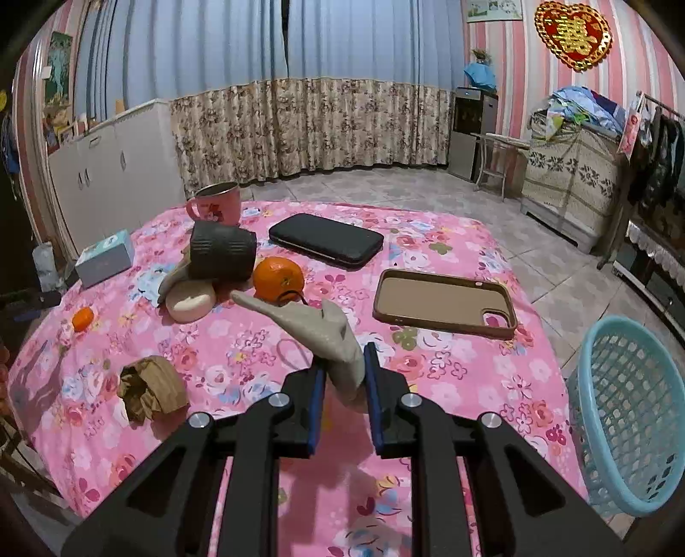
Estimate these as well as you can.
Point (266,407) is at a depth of 0.07 metres.
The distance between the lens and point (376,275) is 0.30 metres.
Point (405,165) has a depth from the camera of 2.69 metres.
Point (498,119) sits 2.01 metres from the camera.
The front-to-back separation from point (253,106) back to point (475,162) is 0.51 metres.
